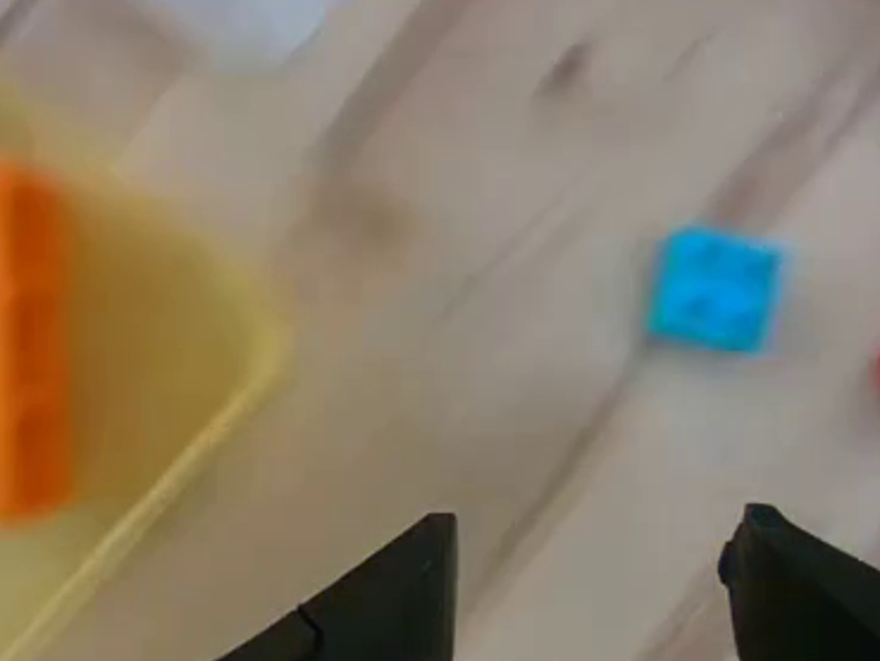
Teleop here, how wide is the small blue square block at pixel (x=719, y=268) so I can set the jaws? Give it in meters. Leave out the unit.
0.036
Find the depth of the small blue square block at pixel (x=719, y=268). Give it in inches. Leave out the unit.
8.9
